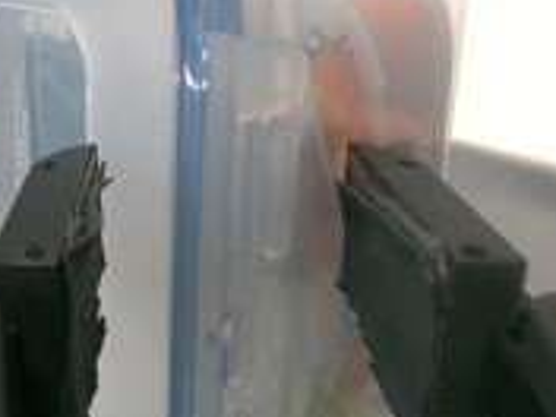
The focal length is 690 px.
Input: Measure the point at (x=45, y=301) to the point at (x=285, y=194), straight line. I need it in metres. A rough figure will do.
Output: 0.04 m
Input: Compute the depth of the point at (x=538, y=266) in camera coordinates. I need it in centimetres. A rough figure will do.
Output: 35 cm
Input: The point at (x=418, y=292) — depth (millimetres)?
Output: 79 mm
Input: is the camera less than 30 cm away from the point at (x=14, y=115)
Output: yes
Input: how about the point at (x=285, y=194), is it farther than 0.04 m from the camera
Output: yes
